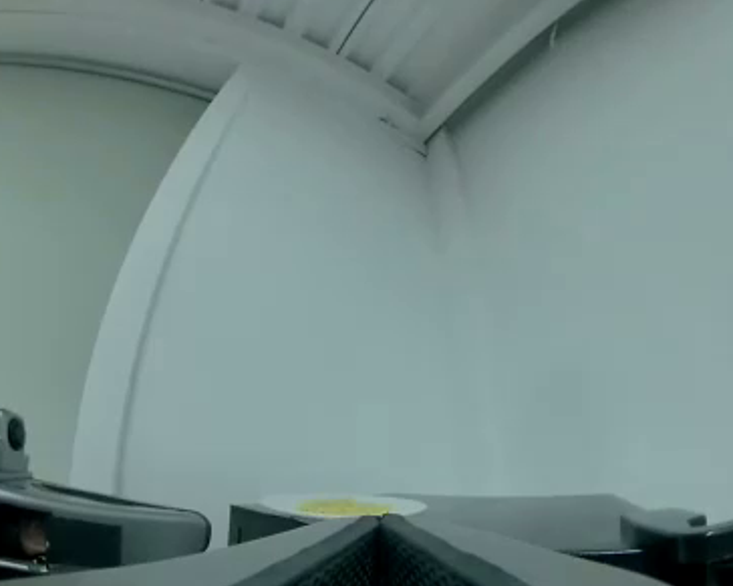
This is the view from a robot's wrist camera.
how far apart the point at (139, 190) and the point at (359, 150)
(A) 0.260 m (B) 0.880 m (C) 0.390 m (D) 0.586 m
B
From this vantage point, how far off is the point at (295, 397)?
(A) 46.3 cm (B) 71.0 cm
B
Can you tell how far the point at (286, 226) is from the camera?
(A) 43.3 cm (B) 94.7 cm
B
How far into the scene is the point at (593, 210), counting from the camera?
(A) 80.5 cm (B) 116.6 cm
A
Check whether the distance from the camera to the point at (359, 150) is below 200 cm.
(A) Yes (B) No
A
